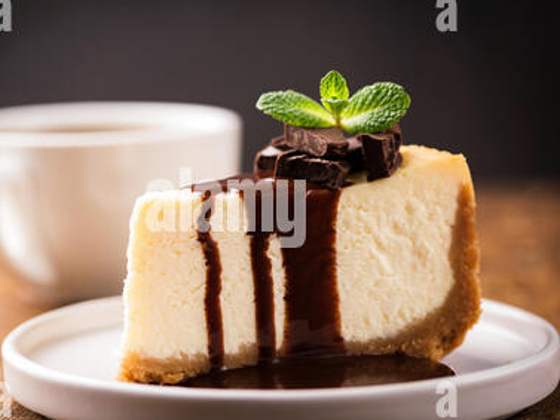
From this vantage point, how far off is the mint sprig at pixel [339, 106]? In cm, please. 38.2 centimeters
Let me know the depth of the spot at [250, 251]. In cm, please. 36.8 centimeters
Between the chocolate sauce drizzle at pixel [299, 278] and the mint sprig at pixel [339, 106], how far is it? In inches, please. 2.0 inches
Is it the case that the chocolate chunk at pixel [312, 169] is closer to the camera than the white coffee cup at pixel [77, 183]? yes
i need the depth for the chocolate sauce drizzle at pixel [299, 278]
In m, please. 0.371 meters
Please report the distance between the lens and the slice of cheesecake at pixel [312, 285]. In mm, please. 372 millimeters
